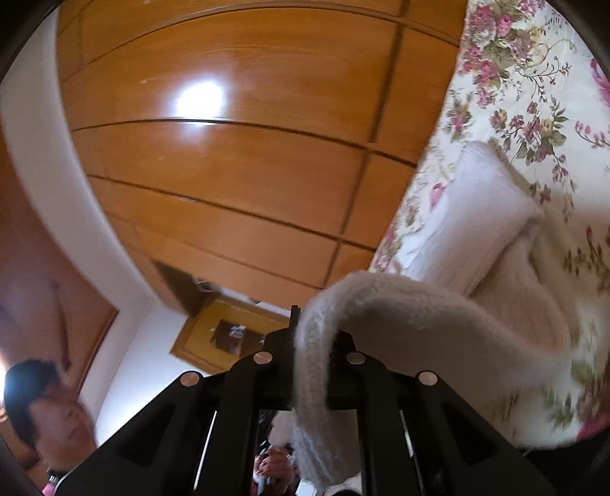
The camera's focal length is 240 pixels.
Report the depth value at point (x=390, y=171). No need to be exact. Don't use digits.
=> sixty-one centimetres
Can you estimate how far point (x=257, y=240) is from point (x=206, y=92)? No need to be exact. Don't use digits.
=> sixty-six centimetres
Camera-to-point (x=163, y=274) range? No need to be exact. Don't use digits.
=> one hundred ninety-three centimetres
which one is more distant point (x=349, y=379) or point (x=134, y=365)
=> point (x=134, y=365)
